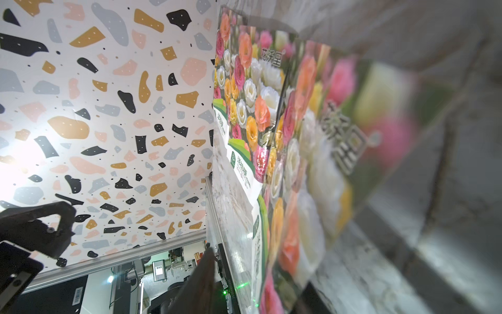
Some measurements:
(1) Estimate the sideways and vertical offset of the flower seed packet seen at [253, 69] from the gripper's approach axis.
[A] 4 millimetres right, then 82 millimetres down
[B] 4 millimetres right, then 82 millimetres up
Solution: [B] 4 millimetres right, then 82 millimetres up
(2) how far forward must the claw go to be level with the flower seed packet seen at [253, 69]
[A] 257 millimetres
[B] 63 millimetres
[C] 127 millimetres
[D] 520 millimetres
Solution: [C] 127 millimetres
